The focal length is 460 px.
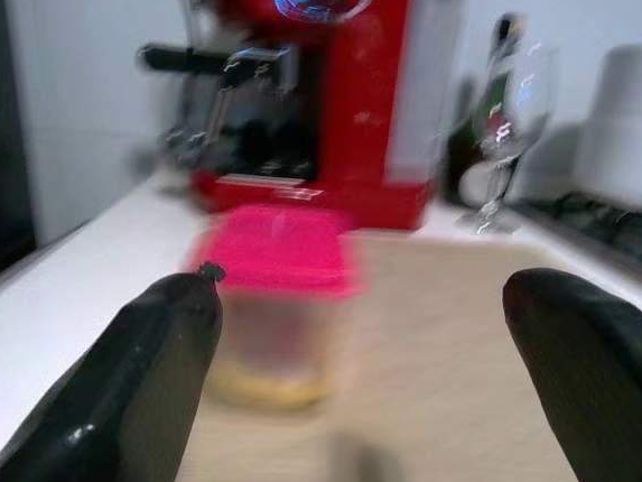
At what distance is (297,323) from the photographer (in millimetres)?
180

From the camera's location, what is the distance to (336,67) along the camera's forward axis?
1.321ft

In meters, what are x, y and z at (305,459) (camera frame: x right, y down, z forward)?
(-0.006, 0.080, 0.167)

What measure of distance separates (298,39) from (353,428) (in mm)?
344

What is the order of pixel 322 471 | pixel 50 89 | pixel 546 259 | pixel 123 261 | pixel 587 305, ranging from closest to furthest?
pixel 587 305 → pixel 322 471 → pixel 123 261 → pixel 546 259 → pixel 50 89

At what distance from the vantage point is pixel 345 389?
20.7 centimetres

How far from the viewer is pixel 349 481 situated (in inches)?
6.26

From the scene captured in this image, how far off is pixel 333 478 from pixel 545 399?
0.10m

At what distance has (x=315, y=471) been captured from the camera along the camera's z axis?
0.530 feet

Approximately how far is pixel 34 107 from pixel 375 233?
451 millimetres

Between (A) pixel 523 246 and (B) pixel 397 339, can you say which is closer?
(B) pixel 397 339

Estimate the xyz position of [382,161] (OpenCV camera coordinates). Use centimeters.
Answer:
(5.8, -7.5, 43.2)

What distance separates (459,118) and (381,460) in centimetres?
54.3

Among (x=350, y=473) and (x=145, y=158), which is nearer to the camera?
(x=350, y=473)

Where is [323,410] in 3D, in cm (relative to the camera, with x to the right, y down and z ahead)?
(0.1, 7.2, 19.2)

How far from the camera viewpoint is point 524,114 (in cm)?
54.2

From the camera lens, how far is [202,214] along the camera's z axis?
44.5 centimetres

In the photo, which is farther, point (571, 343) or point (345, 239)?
point (345, 239)

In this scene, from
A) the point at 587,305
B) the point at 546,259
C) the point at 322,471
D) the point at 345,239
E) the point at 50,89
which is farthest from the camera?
the point at 50,89

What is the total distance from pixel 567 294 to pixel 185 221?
383 millimetres

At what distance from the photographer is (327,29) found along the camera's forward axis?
1.278 ft

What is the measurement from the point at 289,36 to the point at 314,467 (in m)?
0.36

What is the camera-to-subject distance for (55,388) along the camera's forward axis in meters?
0.06
